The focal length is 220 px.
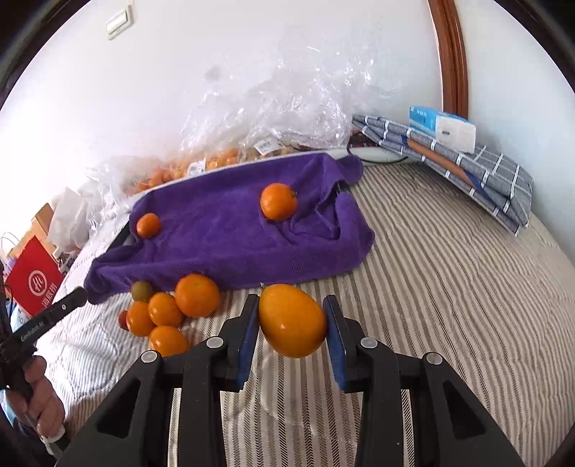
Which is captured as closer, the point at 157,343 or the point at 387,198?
the point at 157,343

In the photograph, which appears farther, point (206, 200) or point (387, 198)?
point (206, 200)

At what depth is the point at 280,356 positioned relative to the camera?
14.6 cm

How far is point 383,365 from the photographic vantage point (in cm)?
6.3

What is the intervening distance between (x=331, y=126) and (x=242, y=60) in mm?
267

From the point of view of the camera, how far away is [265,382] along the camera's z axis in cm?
13.3

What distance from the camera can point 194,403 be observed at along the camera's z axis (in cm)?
4.6

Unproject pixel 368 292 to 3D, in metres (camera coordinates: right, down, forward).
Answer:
(0.063, 0.040, 0.173)

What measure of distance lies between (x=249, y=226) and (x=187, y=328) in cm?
13.6

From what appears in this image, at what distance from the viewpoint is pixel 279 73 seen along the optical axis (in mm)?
343

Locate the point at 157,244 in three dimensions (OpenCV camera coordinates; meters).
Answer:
(-0.191, 0.000, 0.273)

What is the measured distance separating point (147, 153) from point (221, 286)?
1.633ft

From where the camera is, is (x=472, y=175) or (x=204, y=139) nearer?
(x=472, y=175)

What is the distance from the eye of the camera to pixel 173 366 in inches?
2.54

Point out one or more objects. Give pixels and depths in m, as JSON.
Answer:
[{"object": "rumpled purple towel", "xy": [230, 237], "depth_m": 0.252}, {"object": "grey-and-white striped quilt", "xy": [449, 273], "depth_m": 0.164}]

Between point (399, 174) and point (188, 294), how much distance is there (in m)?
0.33

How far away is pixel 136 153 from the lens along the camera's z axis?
1.494ft

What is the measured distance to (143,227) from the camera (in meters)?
0.28
